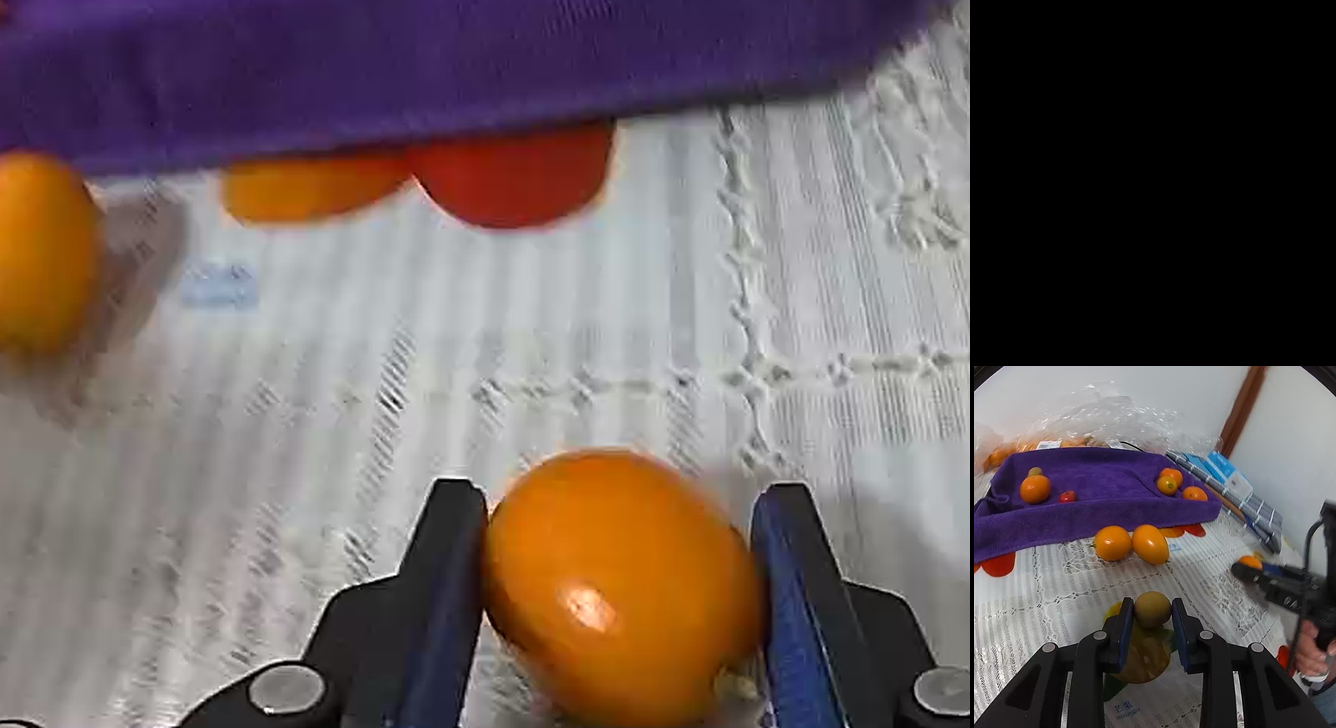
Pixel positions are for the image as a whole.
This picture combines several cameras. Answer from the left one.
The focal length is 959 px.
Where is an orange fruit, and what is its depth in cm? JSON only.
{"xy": [622, 587], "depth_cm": 9.9}
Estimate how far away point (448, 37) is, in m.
0.172
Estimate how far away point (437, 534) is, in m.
0.104
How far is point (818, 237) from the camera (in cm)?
16.4
